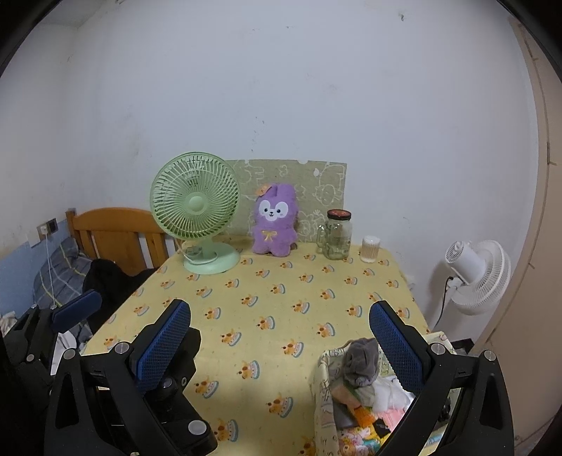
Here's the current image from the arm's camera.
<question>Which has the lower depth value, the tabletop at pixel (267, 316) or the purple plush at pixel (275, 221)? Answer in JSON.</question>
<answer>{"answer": "tabletop"}</answer>
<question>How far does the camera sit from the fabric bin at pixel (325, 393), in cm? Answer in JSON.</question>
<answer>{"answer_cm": 17.9}</answer>
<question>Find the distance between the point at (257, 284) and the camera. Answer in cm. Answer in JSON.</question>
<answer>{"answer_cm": 52.7}</answer>
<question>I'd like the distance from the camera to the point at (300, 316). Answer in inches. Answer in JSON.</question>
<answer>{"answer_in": 16.6}</answer>
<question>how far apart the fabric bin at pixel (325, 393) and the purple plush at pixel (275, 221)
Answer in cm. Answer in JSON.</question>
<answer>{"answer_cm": 50.0}</answer>
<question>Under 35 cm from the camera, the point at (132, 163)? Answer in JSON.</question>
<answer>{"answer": false}</answer>
